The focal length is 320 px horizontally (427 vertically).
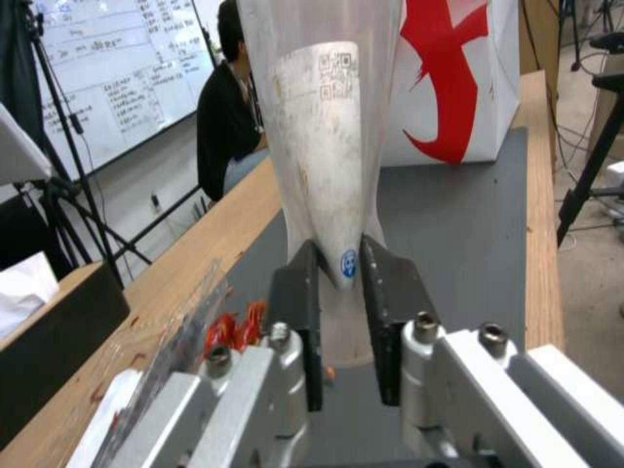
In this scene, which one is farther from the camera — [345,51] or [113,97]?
[113,97]

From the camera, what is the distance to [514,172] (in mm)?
423

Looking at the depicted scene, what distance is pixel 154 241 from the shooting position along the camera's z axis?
102.75 inches

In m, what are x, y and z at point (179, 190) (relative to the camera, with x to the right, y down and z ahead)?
(-1.159, -0.308, 2.779)

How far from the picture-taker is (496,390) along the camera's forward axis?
0.07 m

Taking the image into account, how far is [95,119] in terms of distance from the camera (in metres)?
2.07

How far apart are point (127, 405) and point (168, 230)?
2.62 metres

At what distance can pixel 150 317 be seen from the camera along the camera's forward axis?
0.48m

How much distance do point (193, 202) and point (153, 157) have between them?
469 mm

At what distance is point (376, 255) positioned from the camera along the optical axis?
120mm

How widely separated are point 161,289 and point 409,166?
17.93 inches

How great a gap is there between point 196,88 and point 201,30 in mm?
382

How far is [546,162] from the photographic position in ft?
1.36

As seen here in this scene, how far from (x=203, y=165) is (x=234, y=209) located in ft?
4.12

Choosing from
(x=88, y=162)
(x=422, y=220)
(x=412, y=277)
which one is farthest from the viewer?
(x=88, y=162)

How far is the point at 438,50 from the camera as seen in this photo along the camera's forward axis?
0.43 meters

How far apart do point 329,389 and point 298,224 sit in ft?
0.56

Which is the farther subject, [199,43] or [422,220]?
[199,43]

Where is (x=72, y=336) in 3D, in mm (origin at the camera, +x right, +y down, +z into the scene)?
(-333, 104, 438)

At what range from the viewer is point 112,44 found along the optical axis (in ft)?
7.05

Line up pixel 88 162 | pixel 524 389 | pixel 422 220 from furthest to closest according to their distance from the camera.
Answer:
pixel 88 162
pixel 422 220
pixel 524 389

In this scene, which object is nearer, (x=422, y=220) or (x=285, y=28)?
(x=285, y=28)

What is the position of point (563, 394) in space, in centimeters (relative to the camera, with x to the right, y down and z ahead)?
(5.3, 2.5, 6.5)
